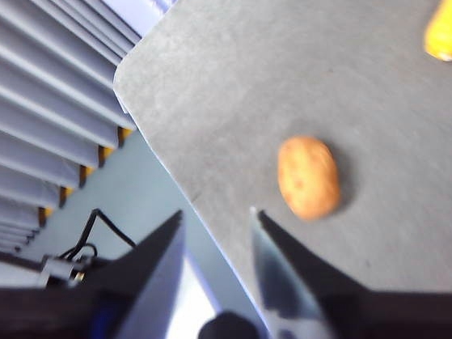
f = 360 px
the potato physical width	6.4 cm
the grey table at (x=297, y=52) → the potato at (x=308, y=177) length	20.5 cm
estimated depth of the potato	37.0 cm
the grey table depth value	49.7 cm
